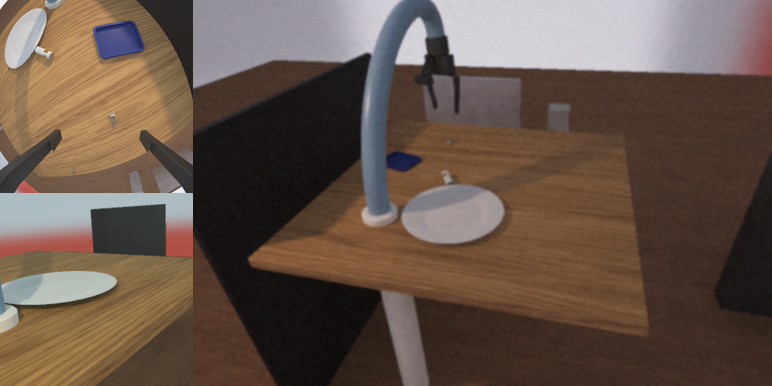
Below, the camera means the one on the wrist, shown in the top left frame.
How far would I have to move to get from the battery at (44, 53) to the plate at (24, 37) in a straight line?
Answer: 0.168 m
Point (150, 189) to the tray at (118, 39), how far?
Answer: 2.821 m
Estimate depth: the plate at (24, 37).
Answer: 0.240 m
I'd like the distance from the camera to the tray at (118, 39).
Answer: 0.208 m
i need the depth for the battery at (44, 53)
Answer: 0.221 m
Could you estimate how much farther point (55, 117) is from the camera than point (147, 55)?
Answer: 0.061 m
